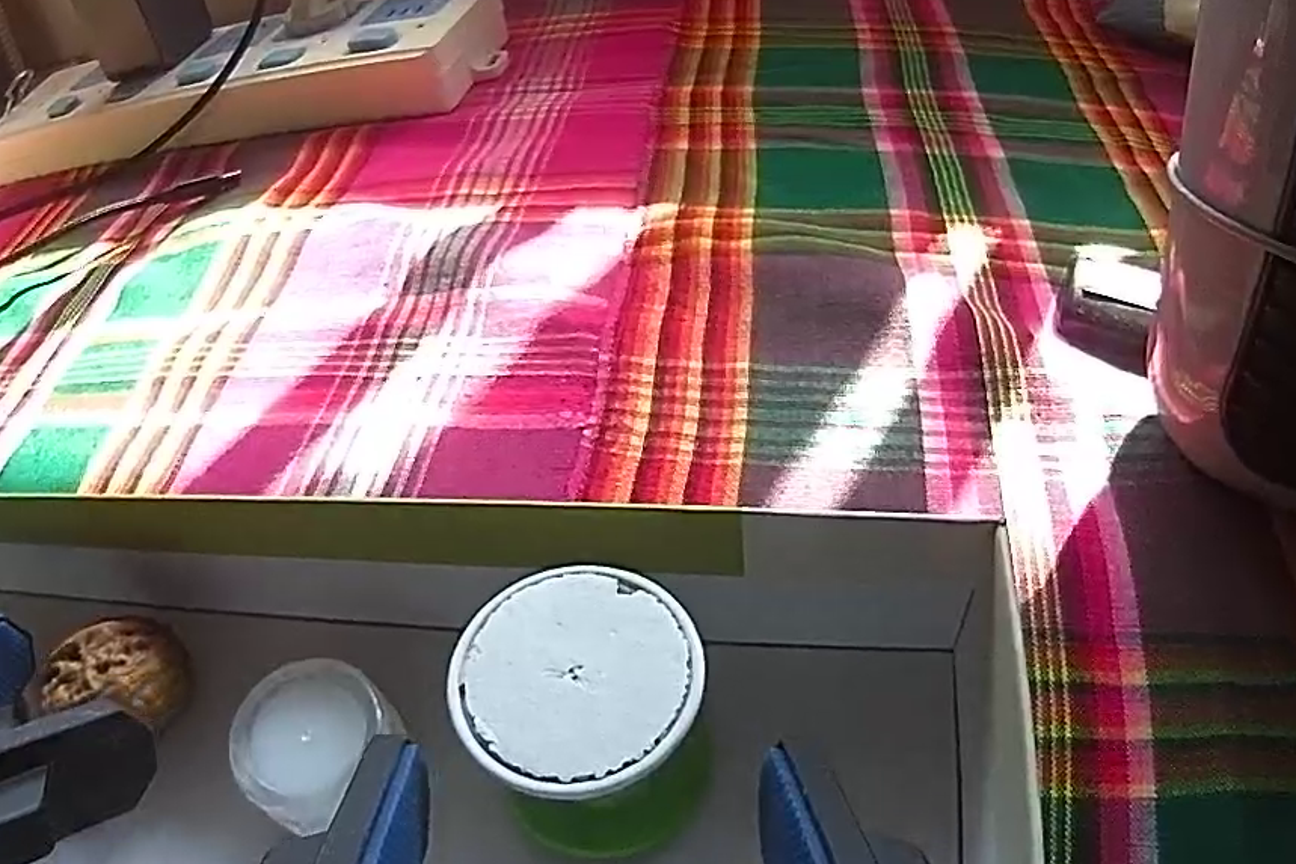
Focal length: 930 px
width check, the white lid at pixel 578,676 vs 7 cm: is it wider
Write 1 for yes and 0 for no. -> 0
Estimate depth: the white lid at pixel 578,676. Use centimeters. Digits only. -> 11.9
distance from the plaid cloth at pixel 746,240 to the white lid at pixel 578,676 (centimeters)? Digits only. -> 14.3
